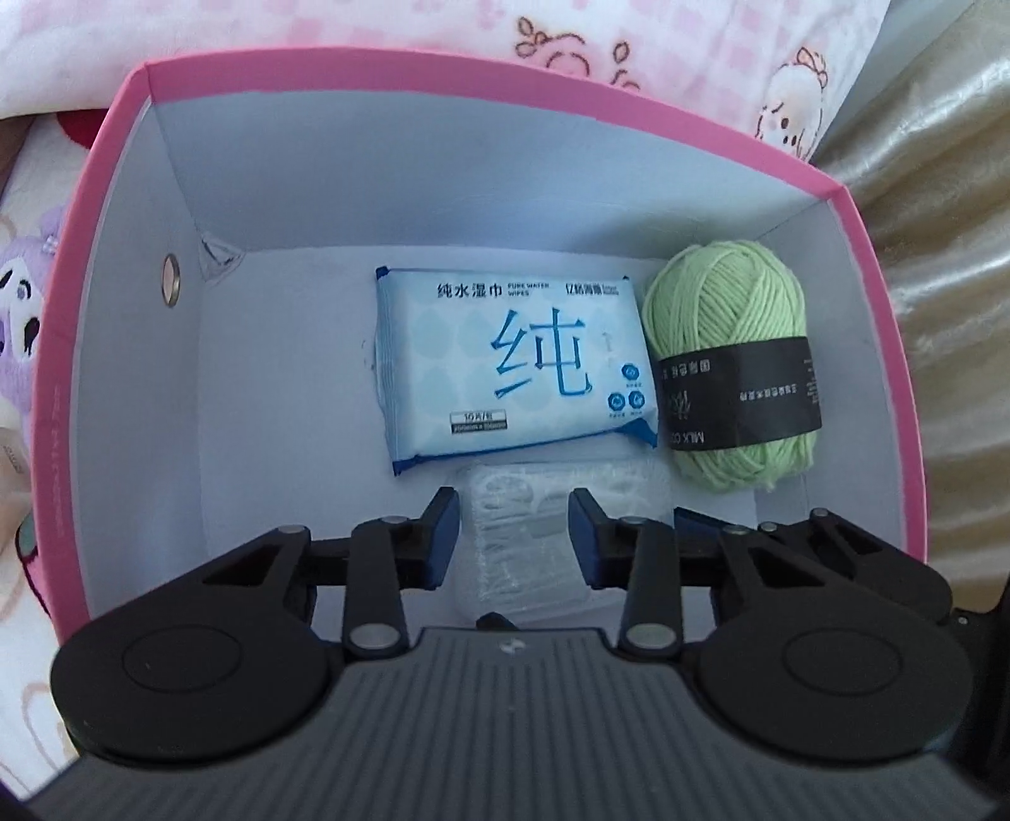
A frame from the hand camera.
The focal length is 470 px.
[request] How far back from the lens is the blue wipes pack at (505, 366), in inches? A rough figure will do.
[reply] 7 inches
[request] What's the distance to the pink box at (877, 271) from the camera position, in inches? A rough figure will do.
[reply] 7 inches
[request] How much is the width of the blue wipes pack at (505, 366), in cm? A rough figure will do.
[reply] 7 centimeters
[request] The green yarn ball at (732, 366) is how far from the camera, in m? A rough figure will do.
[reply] 0.18 meters
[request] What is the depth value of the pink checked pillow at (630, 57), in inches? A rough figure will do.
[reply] 7 inches
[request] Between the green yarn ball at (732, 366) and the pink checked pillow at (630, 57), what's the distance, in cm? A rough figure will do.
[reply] 15 centimeters
